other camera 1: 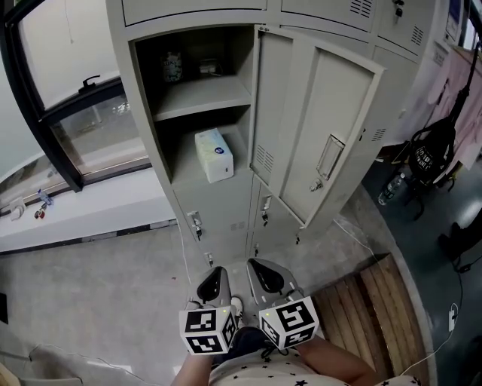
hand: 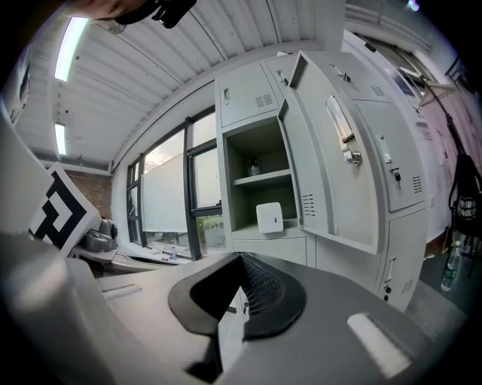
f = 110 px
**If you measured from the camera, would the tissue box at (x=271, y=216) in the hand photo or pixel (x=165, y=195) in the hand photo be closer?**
Looking at the tissue box at (x=271, y=216) in the hand photo and pixel (x=165, y=195) in the hand photo, the camera sits closer to the tissue box at (x=271, y=216) in the hand photo.

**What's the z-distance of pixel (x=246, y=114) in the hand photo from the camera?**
From the lens, pixel (x=246, y=114) in the hand photo is about 42 cm away.

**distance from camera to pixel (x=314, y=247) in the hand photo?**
Pixel (x=314, y=247) in the hand photo appears at a camera distance of 30 cm.

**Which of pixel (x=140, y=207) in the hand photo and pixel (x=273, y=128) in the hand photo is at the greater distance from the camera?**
Comparing pixel (x=273, y=128) in the hand photo and pixel (x=140, y=207) in the hand photo, the more distant object is pixel (x=140, y=207) in the hand photo.

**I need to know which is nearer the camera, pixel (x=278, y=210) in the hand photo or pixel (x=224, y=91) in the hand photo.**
Out of pixel (x=278, y=210) in the hand photo and pixel (x=224, y=91) in the hand photo, closest to the camera is pixel (x=278, y=210) in the hand photo.

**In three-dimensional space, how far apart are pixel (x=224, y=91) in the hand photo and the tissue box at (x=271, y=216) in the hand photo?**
The actual distance between pixel (x=224, y=91) in the hand photo and the tissue box at (x=271, y=216) in the hand photo is close to 63 cm.

